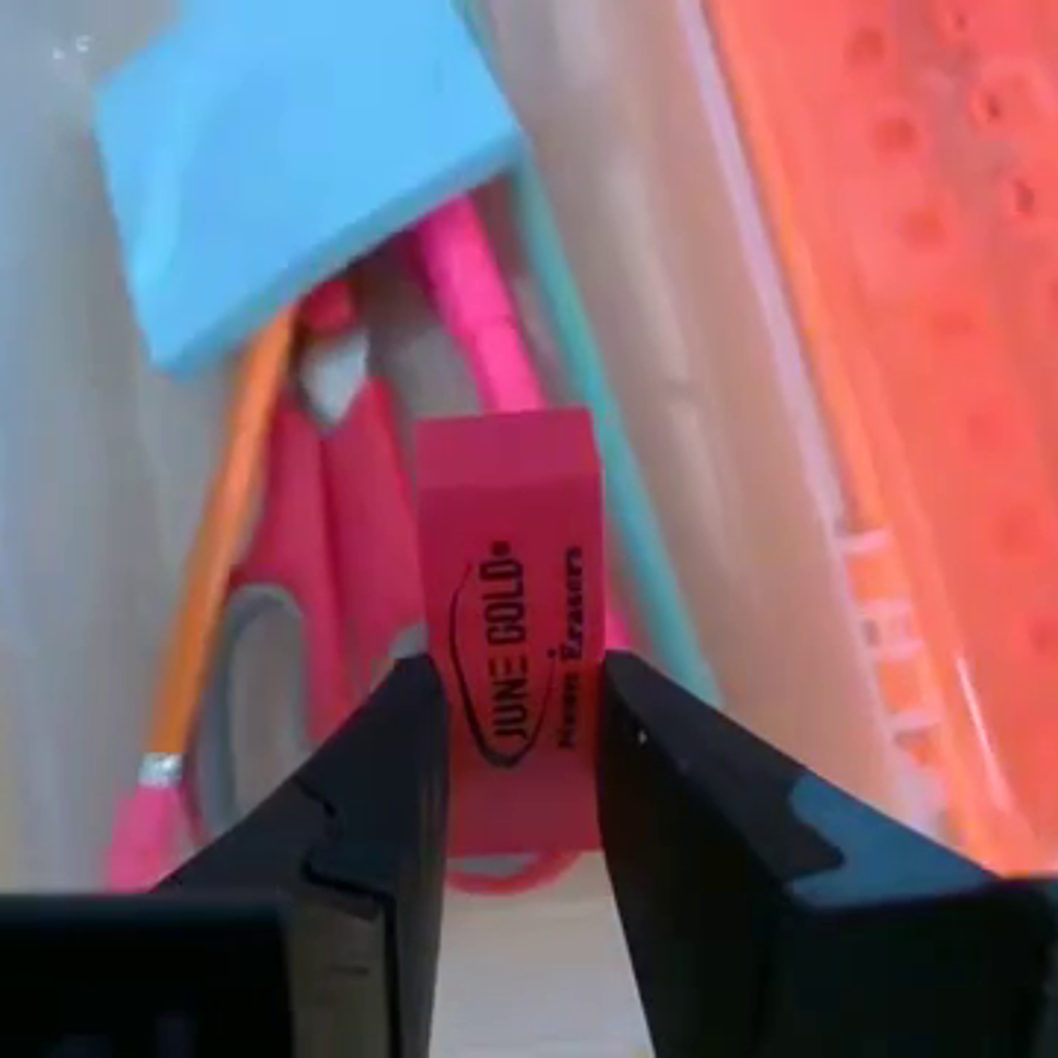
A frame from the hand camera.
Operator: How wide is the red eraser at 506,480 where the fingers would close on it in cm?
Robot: 1.7
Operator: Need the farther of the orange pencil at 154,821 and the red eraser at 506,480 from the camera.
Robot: orange pencil
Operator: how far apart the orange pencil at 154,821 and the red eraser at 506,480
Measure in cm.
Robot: 10.4
